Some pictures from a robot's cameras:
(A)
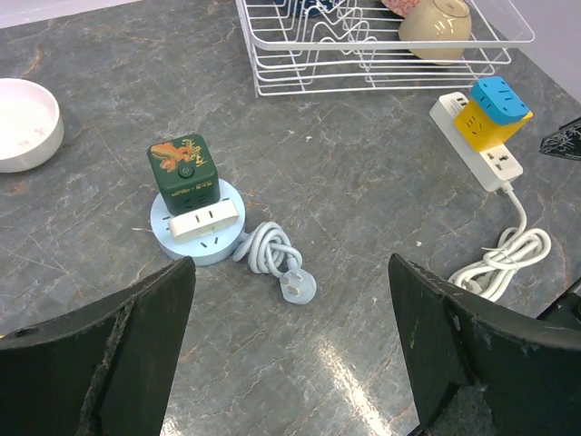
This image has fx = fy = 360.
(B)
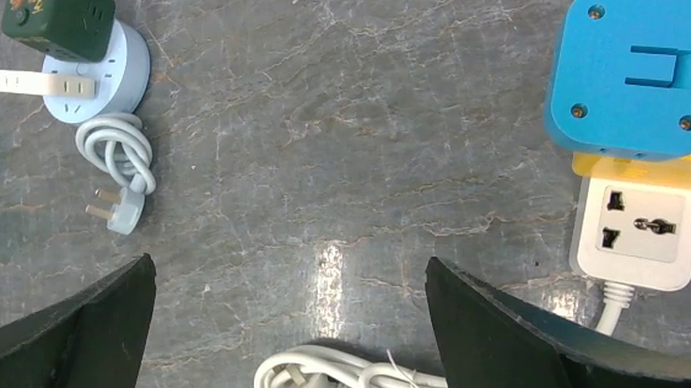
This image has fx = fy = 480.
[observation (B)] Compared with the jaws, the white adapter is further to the right in the image.
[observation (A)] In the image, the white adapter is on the left.
